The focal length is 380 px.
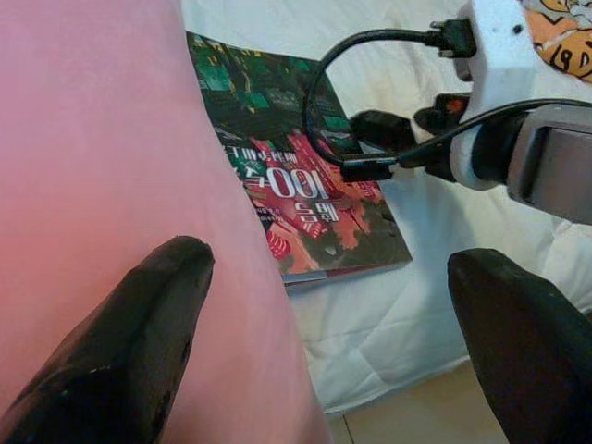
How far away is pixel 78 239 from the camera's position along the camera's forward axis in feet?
0.334

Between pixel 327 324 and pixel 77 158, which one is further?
pixel 327 324

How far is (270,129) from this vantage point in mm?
257

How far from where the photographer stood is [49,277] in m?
0.094

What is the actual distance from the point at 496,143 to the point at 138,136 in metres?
0.191

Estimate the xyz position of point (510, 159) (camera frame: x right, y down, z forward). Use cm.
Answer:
(12.0, -3.6, 21.4)

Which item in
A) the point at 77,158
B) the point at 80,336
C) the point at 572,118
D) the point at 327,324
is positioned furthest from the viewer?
the point at 327,324

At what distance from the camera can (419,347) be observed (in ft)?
0.865

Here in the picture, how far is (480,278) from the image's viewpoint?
0.283ft

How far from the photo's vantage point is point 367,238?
0.253 metres

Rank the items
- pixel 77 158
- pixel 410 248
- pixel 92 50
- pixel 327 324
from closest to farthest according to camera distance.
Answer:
pixel 77 158 → pixel 92 50 → pixel 327 324 → pixel 410 248

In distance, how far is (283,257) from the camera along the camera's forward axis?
0.214 m

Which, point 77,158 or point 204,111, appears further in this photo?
point 204,111

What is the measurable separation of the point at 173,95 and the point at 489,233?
10.91 inches

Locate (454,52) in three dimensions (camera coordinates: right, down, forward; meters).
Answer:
(0.087, -0.095, 0.211)

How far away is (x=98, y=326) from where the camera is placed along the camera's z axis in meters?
0.062

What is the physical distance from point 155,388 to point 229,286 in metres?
0.057

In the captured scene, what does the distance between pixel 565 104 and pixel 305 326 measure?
188 millimetres

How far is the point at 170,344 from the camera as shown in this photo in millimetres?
74

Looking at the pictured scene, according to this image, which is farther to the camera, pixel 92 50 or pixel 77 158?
pixel 92 50

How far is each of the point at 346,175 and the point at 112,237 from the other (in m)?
0.171

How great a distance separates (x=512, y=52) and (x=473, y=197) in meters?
0.142

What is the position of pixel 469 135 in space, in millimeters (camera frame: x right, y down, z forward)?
(101, -52, 224)
